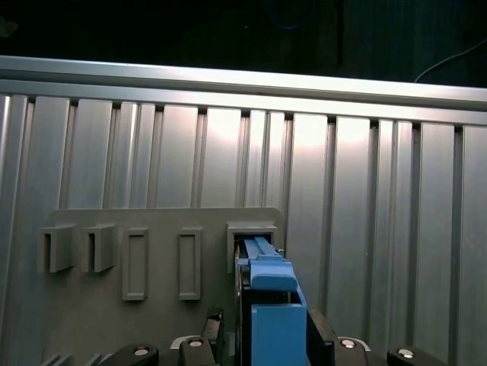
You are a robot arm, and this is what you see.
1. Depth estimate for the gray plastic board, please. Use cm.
25.9cm.
